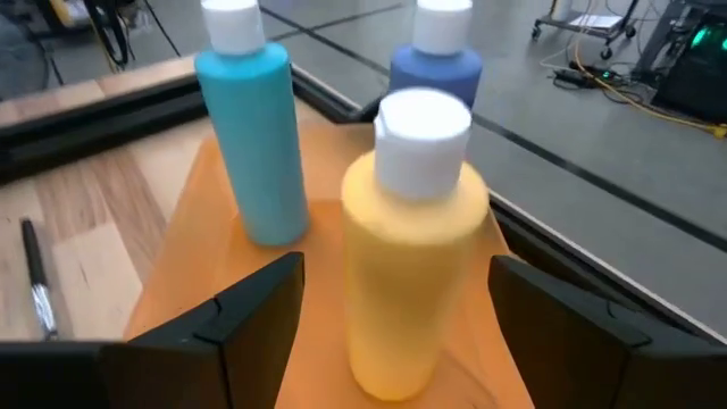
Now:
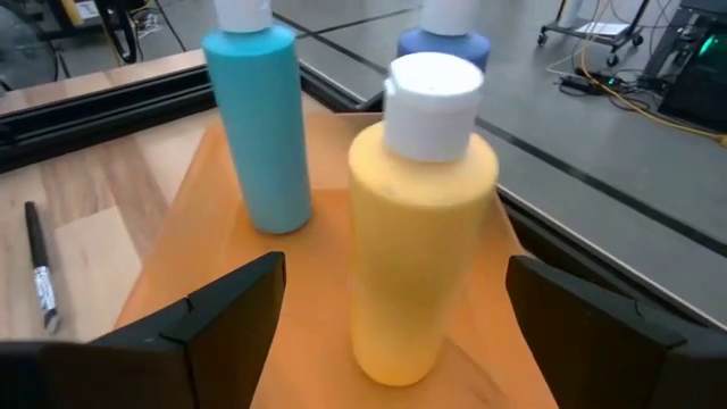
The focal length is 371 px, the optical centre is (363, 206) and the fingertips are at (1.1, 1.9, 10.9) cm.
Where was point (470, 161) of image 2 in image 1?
[461, 195]
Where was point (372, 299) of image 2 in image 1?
[367, 321]
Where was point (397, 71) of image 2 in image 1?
[386, 112]
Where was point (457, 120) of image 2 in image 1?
[445, 160]
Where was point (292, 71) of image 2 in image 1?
[286, 89]
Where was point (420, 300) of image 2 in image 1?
[414, 319]
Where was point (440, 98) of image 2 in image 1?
[427, 141]
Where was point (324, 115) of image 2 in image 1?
[318, 126]
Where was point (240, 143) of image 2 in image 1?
[235, 162]
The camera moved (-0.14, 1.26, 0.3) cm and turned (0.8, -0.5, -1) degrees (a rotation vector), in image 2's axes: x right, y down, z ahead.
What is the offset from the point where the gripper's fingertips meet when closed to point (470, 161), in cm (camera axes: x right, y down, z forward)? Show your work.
Same point in image 1: (461, 195)
Lens distortion: small
Corrected for the turn = (461, 195) rotated by (-0.8, 0.5, 1) degrees = (465, 202)
Parallax in y = 202 - 161 = 41 px
Pixels from centre = 202 - 206 = -4 px
Depth = (focal length * move down - pixels from centre * move ahead) / parallax = (371 * 1.26 - (-4) * 0.3) / 41 = (467.46 - (-1.2)) / 41 = 468.66 / 41 = 11.4 cm
Right of the camera = (x - centre x) * depth / focal length = (470 - 363) * 11.4 / 371 = 3.3 cm
Down from the camera = (y - centre y) * depth / focal length = (161 - 206) * 11.4 / 371 = -1.4 cm
From the fingertips = (right, down, depth) - fingertips = (3.3, -1.4, 11.4) - (1.1, 1.9, 10.9) = (2.2, -3.3, 0.5) cm
Would the fingertips close on that exact spot? no
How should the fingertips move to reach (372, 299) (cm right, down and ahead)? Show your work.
Same point in image 1: (367, 321)
Lens distortion: small
Corrected for the turn = (367, 321) rotated by (-0.8, 0.5, 1) degrees = (368, 327)
Parallax in y = 327 - 299 = 28 px
Pixels from centre = 327 - 206 = 121 px
Depth = (focal length * move down - pixels from centre * move ahead) / parallax = (371 * 1.26 - 121 * 0.3) / 28 = (467.46 - 36.3) / 28 = 431.16 / 28 = 15.4 cm
Right of the camera = (x - centre x) * depth / focal length = (372 - 363) * 15.4 / 371 = 0.4 cm
Down from the camera = (y - centre y) * depth / focal length = (299 - 206) * 15.4 / 371 = 3.9 cm
From the fingertips = (right, down, depth) - fingertips = (0.4, 3.9, 15.4) - (1.1, 1.9, 10.9) = (-0.7, 2.0, 4.5) cm
Would the fingertips close on that exact spot? no
